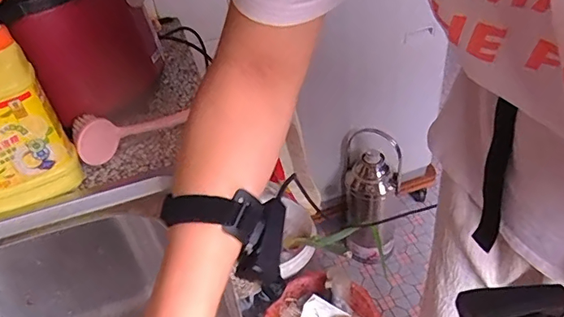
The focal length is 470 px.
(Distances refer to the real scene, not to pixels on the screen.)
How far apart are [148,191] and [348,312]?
655mm

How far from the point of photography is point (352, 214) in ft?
4.219

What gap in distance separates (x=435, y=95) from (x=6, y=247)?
3.588 ft

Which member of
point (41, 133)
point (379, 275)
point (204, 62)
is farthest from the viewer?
point (379, 275)

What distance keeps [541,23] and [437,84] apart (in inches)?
40.41

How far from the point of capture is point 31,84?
1.632 ft

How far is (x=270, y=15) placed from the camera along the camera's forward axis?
31.8 cm

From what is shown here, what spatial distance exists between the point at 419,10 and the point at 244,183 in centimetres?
93.9

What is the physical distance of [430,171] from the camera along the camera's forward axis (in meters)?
1.491

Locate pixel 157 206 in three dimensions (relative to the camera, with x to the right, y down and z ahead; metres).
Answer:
(-0.151, 0.059, 0.565)

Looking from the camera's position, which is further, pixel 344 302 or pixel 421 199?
pixel 421 199

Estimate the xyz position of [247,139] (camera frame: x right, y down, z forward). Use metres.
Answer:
(-0.026, -0.015, 0.357)

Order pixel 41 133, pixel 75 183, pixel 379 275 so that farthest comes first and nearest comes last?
pixel 379 275, pixel 75 183, pixel 41 133

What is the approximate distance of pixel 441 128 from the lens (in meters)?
0.594

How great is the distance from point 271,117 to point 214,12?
701 mm

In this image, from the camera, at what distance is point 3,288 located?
571mm

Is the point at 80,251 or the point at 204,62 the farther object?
the point at 204,62

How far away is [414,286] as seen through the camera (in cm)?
132.9

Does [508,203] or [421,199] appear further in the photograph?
[421,199]

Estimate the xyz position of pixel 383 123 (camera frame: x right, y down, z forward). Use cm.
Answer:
(27.3, -9.3, 125.5)

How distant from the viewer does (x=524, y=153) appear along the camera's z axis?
18.34 inches

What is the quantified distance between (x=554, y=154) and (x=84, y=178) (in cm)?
53.9

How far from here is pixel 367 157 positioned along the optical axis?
4.105 ft
